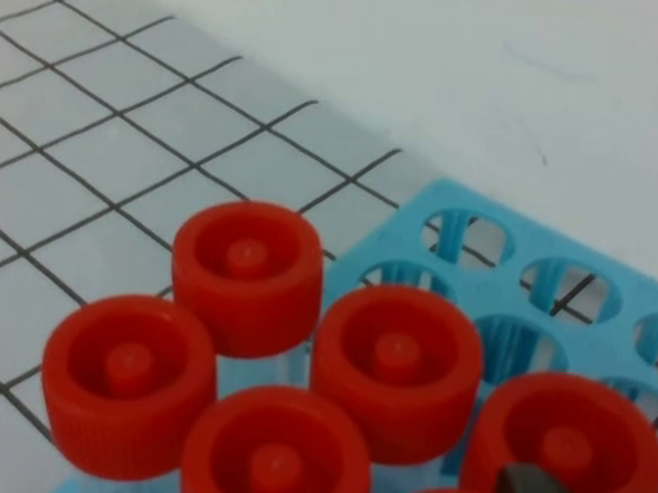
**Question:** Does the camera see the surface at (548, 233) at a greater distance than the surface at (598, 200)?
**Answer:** No.

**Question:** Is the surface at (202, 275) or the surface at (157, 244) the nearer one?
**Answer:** The surface at (202, 275).

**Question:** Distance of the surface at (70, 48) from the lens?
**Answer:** 42.0 cm.

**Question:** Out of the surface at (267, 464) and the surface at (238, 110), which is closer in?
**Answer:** The surface at (267, 464).

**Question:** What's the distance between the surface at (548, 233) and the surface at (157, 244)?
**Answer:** 13.4 cm.

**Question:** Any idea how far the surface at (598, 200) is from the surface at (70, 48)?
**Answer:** 23.8 cm.

